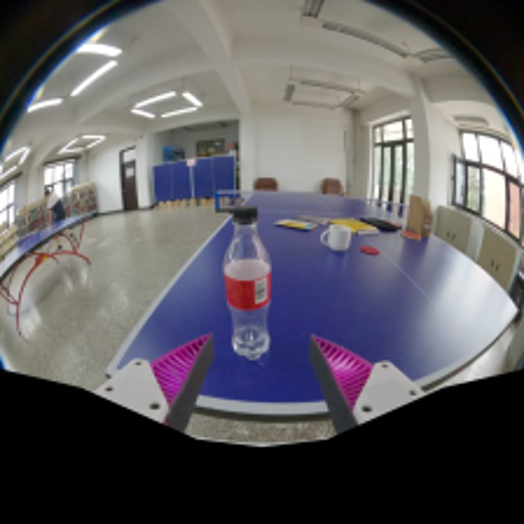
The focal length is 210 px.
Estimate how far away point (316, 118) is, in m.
5.374
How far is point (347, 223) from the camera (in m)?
1.163
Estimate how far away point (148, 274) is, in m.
2.171
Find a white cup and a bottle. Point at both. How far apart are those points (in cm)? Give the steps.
White cup: at (340, 237), depth ≈ 73.3 cm
Bottle: at (246, 260), depth ≈ 24.6 cm
Difference across the image ≈ 32.6 cm
Depth difference = 73.3 − 24.6 = 48.7 cm
Distance = √(difference across the image² + depth difference²) = √(32.6² + 48.7²) = 58.6 cm
